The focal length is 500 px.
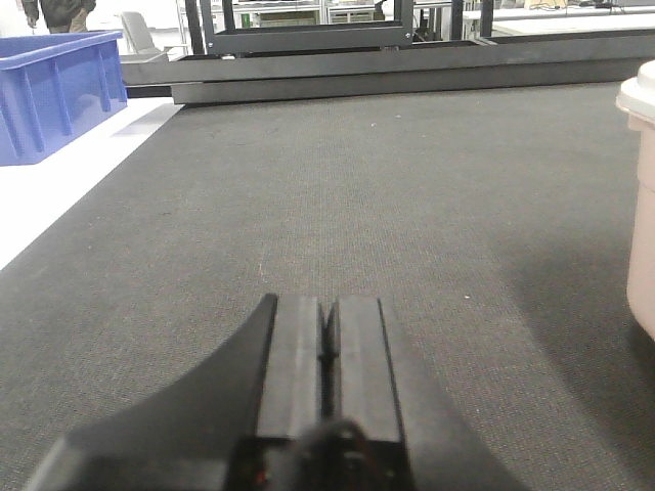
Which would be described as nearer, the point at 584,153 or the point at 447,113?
the point at 584,153

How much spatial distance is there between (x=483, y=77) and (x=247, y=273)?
0.740 meters

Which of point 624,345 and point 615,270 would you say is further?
point 615,270

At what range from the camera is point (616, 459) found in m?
0.232

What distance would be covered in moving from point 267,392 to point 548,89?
1.003 metres

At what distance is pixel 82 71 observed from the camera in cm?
87.9

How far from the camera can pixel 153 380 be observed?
30.2 centimetres

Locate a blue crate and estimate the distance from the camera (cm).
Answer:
(51, 92), 80.6 cm

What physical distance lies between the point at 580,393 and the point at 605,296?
0.331ft

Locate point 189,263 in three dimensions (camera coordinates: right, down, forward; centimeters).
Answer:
(-10.6, 3.4, 42.9)

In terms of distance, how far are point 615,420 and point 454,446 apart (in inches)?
9.22

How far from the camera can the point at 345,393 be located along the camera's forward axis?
0.082 m

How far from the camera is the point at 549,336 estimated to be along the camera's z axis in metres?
0.315

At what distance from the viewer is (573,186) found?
527mm

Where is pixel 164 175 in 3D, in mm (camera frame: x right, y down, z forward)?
(-193, -61, 649)

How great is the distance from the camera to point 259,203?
0.541 meters

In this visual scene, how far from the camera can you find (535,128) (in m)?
0.722

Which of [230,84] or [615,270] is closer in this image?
[615,270]
